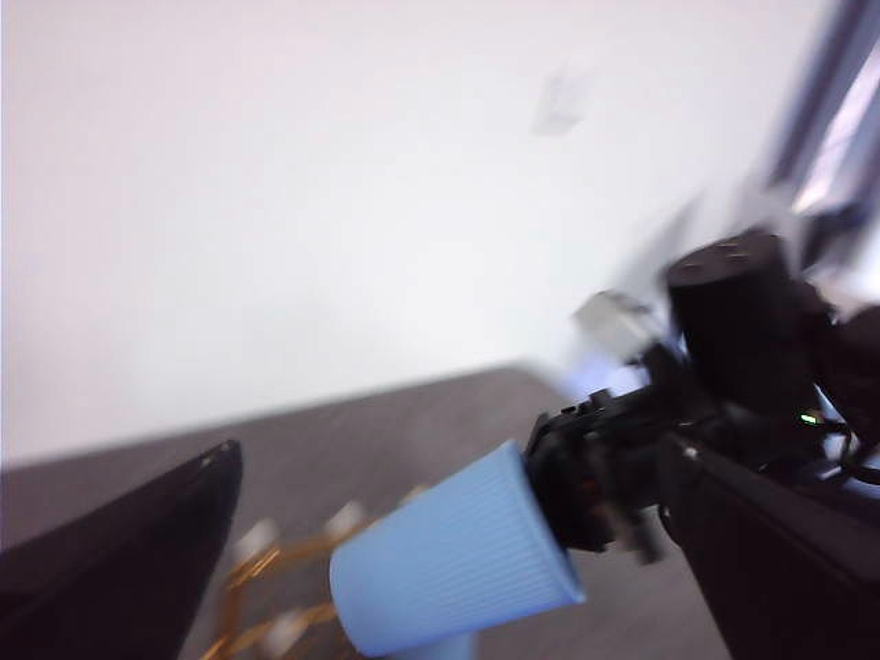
Prompt: What width must the gripper clear to close on the blue ribbed cup at (469,557) in inches?
Response: 2.8 inches or so.

Prompt: How far off is the blue ribbed cup at (469,557) from whoever took this picture in inches?
Response: Depth: 12.1 inches.

